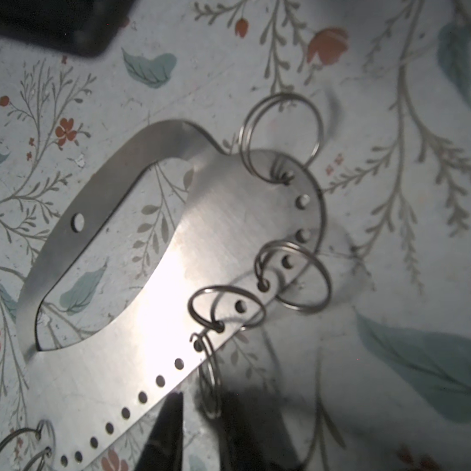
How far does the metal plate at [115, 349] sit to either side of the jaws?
33 mm to the left.

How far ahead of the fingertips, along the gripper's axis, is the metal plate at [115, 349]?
Approx. 25 mm.

